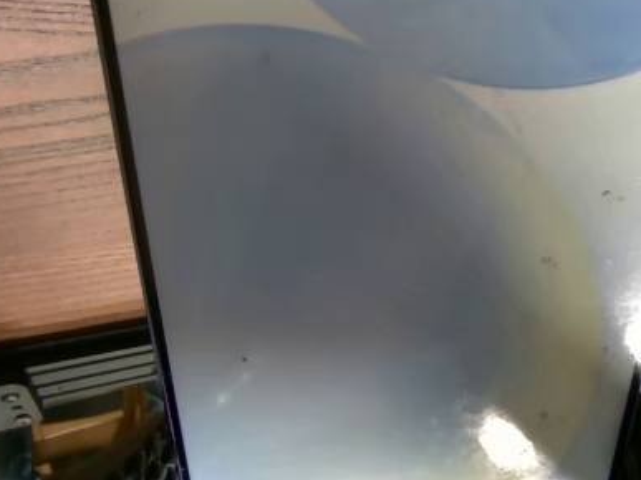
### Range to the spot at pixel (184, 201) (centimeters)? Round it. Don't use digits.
eight centimetres

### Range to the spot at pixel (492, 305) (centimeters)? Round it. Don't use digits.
eight centimetres

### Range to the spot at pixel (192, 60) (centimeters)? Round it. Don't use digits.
seven centimetres

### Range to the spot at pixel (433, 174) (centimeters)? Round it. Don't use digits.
seven centimetres

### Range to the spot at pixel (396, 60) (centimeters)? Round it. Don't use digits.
seven centimetres

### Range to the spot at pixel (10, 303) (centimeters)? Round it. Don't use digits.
twenty-nine centimetres

